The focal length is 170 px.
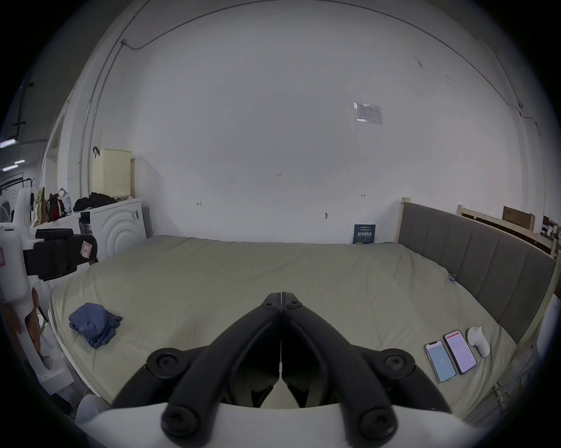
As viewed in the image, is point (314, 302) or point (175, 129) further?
point (175, 129)

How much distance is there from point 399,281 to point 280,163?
39.63 inches

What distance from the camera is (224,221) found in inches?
49.09

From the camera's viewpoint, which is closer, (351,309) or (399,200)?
(351,309)

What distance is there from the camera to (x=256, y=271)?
741 millimetres

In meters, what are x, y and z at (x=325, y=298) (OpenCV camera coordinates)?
(0.162, 0.269, 0.550)

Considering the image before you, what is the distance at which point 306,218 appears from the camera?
3.893ft

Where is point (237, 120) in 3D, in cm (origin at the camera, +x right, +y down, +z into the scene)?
(-32.4, -77.4, 105.9)

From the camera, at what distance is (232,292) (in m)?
0.584

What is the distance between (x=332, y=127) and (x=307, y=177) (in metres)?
0.418

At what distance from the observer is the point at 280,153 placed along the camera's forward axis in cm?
109.5

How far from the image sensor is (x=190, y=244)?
105.7 centimetres

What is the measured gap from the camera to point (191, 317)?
43.3cm

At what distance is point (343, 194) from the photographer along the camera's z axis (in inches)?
44.19

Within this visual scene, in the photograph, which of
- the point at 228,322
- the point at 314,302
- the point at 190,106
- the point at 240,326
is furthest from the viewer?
the point at 190,106

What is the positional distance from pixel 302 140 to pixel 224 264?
943 millimetres

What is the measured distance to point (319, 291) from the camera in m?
0.586

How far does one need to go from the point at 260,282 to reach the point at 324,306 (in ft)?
0.925

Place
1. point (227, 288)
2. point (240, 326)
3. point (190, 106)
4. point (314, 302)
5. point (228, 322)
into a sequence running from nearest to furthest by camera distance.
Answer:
point (240, 326) < point (228, 322) < point (314, 302) < point (227, 288) < point (190, 106)

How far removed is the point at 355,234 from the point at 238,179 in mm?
965

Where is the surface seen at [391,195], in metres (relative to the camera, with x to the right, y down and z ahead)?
(0.855, -0.219, 1.082)

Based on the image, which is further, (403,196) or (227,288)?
(403,196)

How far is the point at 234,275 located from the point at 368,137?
4.109 ft
